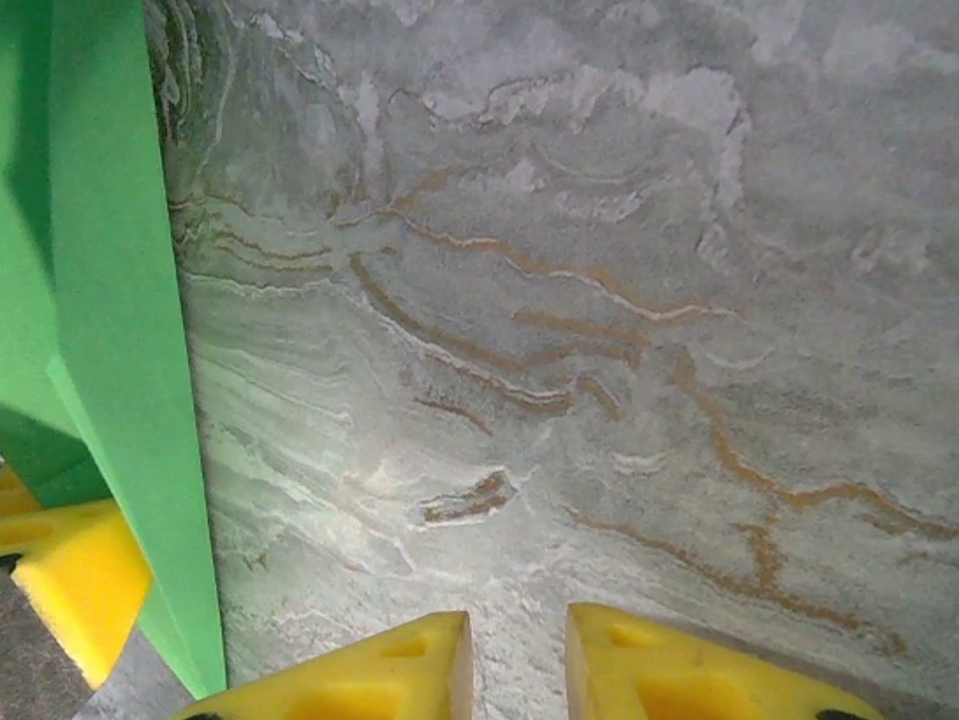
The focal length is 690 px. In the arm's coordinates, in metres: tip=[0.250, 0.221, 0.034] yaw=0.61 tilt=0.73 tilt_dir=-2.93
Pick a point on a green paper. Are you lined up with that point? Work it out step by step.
Green paper: at (65, 340)
Going straight down, the gripper lands at: (597, 588)
Offset right in the picture ~ -0.103 m
Offset up in the picture ~ 0.036 m
Picture right, in the arm's axes = (cos(yaw), sin(yaw)) = (cos(0.61), sin(0.61)) = (0.820, 0.573)
Picture up, in the arm's axes = (-sin(yaw), cos(yaw)) = (-0.573, 0.820)
Move = offset right * picture right + offset up * picture up = -0.103 * (0.820, 0.573) + 0.036 * (-0.573, 0.820) = (-0.105, -0.029) m
Goal = tip + move = (0.250, 0.221) + (-0.105, -0.029) = (0.145, 0.192) m
Distance to move = sqrt((-0.105)**2 + (-0.029)**2) = 0.109 m
Lined up (within 0.02 m)? 0.109 >= 0.02, so no
